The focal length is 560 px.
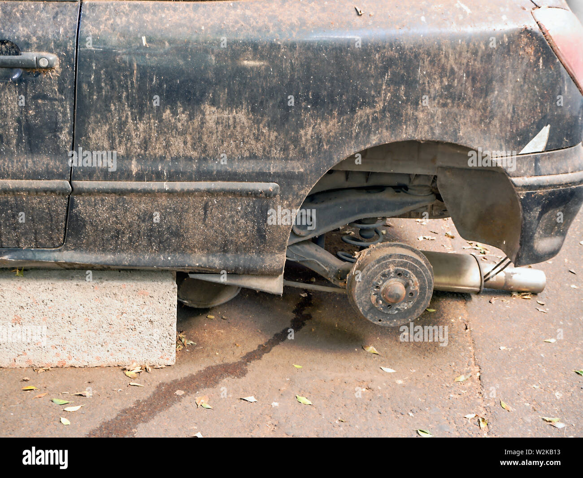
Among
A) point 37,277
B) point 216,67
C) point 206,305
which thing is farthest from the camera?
point 206,305

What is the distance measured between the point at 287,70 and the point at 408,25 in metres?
0.61

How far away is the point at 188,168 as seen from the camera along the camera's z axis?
8.90 feet

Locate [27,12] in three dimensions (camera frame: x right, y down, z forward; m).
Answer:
(-1.22, -1.04, 2.57)

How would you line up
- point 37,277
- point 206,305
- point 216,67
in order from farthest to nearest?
point 206,305 > point 37,277 > point 216,67

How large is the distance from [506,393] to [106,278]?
2.32 meters

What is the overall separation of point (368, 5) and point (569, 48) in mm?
985

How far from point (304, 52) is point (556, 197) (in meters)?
1.48

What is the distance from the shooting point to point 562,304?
402cm

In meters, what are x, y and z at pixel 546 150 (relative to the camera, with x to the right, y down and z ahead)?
(1.27, -0.44, 2.78)

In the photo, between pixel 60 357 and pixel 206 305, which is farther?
pixel 206 305

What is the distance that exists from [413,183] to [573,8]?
7439 millimetres

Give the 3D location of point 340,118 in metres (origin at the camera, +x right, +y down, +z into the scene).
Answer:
(0.23, -0.57, 2.67)

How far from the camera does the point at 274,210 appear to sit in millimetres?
2820

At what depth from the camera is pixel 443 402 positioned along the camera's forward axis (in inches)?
120

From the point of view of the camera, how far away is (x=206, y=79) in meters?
2.61

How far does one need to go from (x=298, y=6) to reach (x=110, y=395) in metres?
2.22

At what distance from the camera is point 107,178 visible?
271 cm

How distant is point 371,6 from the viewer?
2.67 metres

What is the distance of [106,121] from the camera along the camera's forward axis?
264cm

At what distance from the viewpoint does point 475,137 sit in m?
2.70

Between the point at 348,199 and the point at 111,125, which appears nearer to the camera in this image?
the point at 111,125

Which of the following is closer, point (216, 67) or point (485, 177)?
point (216, 67)
